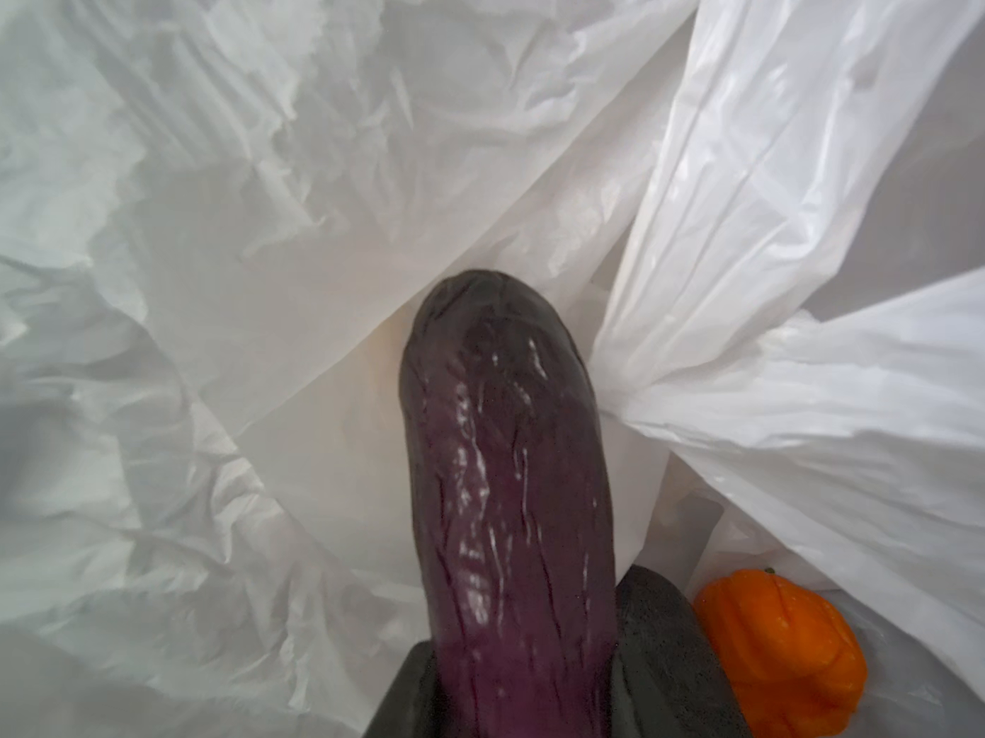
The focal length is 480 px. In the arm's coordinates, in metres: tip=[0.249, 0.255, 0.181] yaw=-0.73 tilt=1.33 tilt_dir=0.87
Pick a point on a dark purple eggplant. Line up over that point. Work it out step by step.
Dark purple eggplant: pixel (497, 393)
Spot straight below the gripper: (520, 677)
Error right in the image: about 0.000 m
Error up in the image: about 0.021 m
Image right, in the arm's axes = (cos(yaw), sin(yaw)) = (cos(-0.73), sin(-0.73)) = (0.745, -0.667)
Image up, in the arm's axes = (-sin(yaw), cos(yaw)) = (0.667, 0.745)
Move = error right * image right + error up * image up = 0.000 * (0.745, -0.667) + 0.021 * (0.667, 0.745) = (0.014, 0.016) m
New position = tip + move = (0.249, 0.255) + (0.014, 0.016) = (0.263, 0.271) m
Distance to move = sqrt(0.014^2 + 0.016^2) = 0.021 m
Lined up before moving (within 0.02 m)? 0.021 >= 0.02, so no
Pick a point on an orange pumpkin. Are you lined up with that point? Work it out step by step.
Orange pumpkin: pixel (780, 638)
Spot straight below the gripper: (520, 677)
Error right in the image: about 0.104 m
Error up in the image: about 0.057 m
Image right, in the arm's axes = (cos(yaw), sin(yaw)) = (cos(-0.73), sin(-0.73)) = (0.745, -0.667)
Image up, in the arm's axes = (-sin(yaw), cos(yaw)) = (0.667, 0.745)
Move = error right * image right + error up * image up = 0.104 * (0.745, -0.667) + 0.057 * (0.667, 0.745) = (0.115, -0.027) m
New position = tip + move = (0.249, 0.255) + (0.115, -0.027) = (0.364, 0.228) m
Distance to move = sqrt(0.115^2 + (-0.027)^2) = 0.118 m
Lined up (within 0.02 m)? 0.118 >= 0.02, so no
